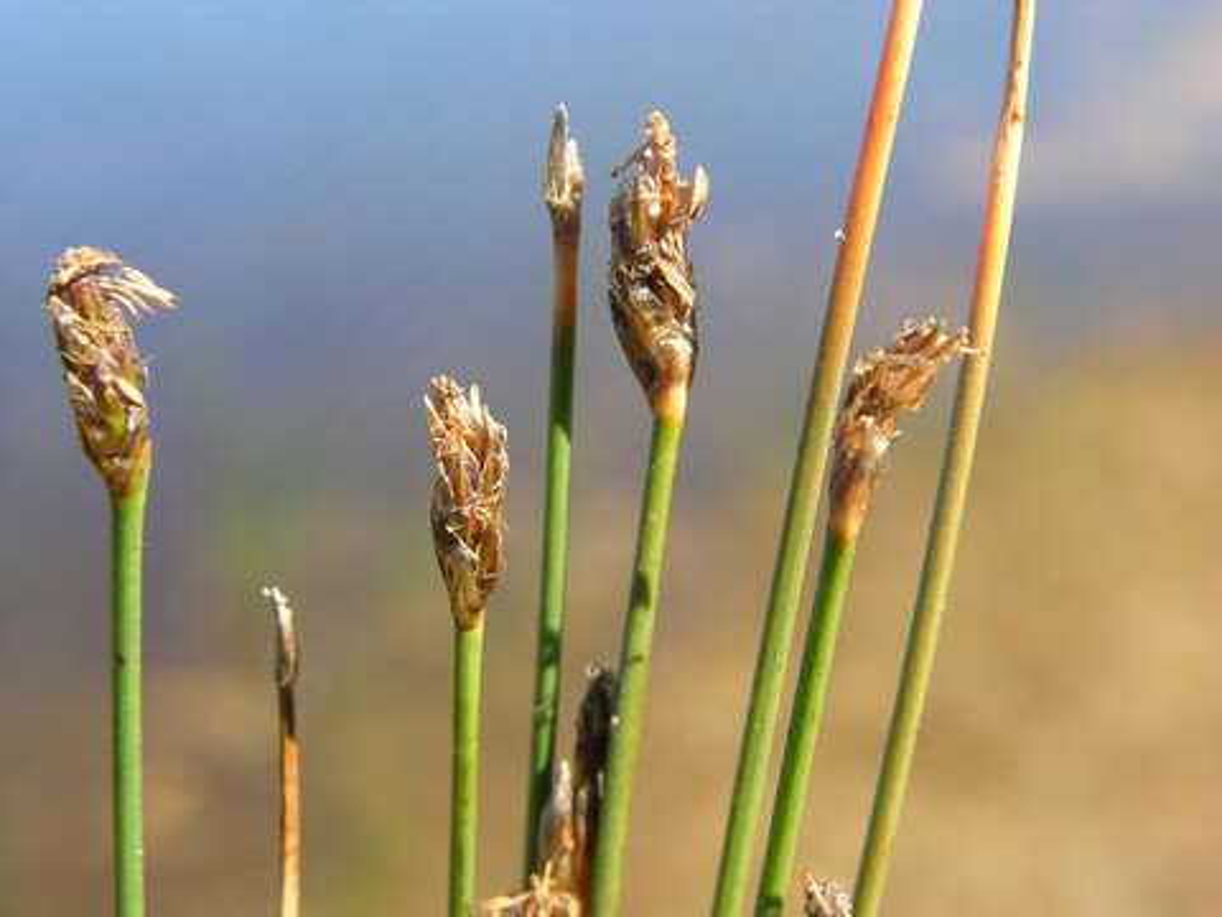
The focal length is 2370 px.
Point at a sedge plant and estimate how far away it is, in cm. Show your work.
Pixel: (561, 464)
Opposite edges: (523, 877), (561, 105)
Size in the image = √((561 − 523)² + (877 − 105)²) = 773 px
Physical size ≈ 3.3 cm
Distance = focal length × physical size ÷ size in the image = 2370 × 3.3 ÷ 773 = 10.1 cm
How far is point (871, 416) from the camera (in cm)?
9.3
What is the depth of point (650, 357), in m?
0.095
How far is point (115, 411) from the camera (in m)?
0.092
